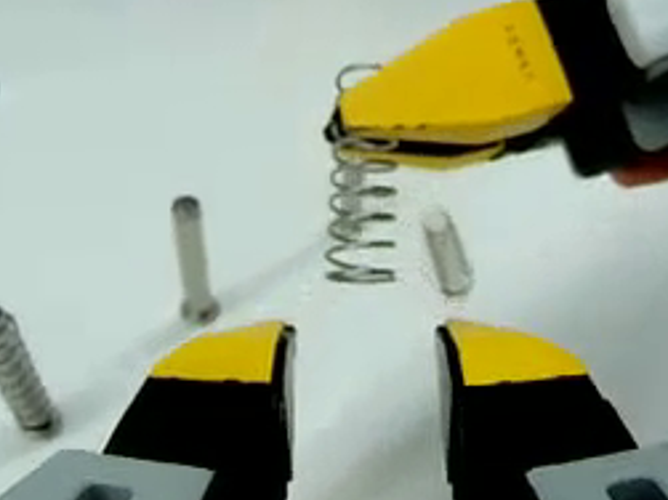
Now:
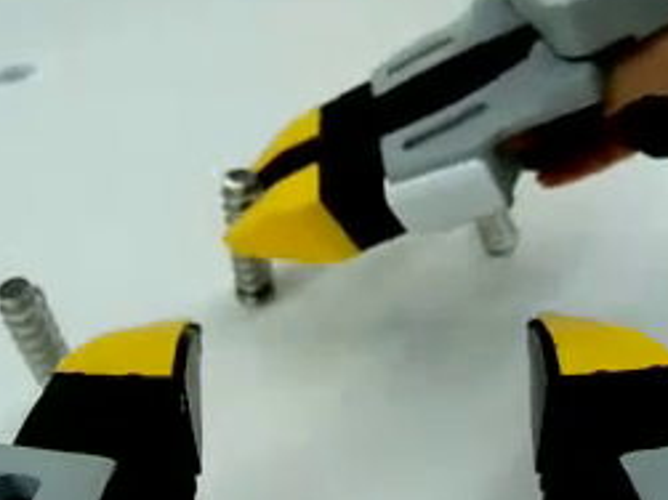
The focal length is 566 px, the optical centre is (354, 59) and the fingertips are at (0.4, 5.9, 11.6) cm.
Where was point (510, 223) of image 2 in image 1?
[465, 265]
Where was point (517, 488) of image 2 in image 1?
out of view
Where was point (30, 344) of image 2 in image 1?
[2, 369]
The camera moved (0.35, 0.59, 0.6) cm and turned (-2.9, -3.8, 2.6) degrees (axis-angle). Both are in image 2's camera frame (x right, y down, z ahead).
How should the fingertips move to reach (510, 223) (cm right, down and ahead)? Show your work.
Same point in image 1: (465, 265)
Lens distortion: too large to triangulate
Estimated depth ≈ 23.7 cm
Right of the camera ≈ 6.9 cm
Down from the camera ≈ 7.3 cm
Offset = (right, down, depth) − fingertips = (6.9, 7.3, 23.7) − (0.4, 5.9, 11.6) = (6.5, 1.4, 12.1) cm
Is that point where the fingertips would close? no
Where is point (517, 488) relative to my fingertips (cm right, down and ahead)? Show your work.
Same point in image 1: out of view, so can't triangulate
Estimated depth ≈ 12.8 cm
Right of the camera ≈ 4.9 cm
Down from the camera ≈ 12.8 cm
Offset = (right, down, depth) − fingertips = (4.9, 12.8, 12.8) − (0.4, 5.9, 11.6) = (4.5, 6.9, 1.2) cm
Is that point where the fingertips would close? no
